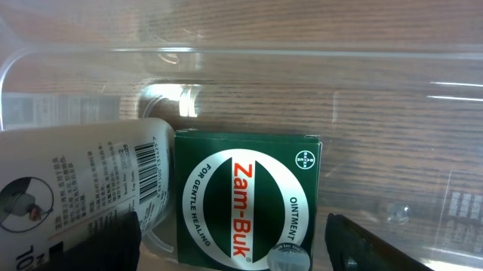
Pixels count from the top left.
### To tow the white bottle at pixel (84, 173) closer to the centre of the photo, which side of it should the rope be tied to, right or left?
Right.

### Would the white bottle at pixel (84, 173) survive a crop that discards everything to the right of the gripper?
Yes.

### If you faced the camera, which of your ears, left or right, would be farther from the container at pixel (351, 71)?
Right.

